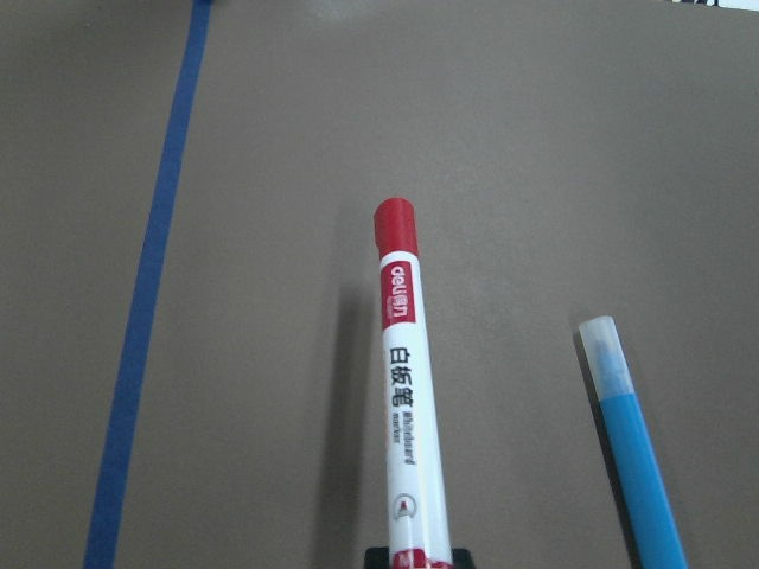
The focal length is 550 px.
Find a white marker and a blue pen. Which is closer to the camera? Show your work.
White marker: pixel (420, 542), depth ≈ 13.8 cm
Blue pen: pixel (655, 530), depth ≈ 20.6 cm
Compare the depths: 13.8 < 20.6
Closer to the camera: white marker
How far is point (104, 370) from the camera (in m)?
0.218
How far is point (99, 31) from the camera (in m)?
0.299
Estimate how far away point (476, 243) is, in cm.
26.7
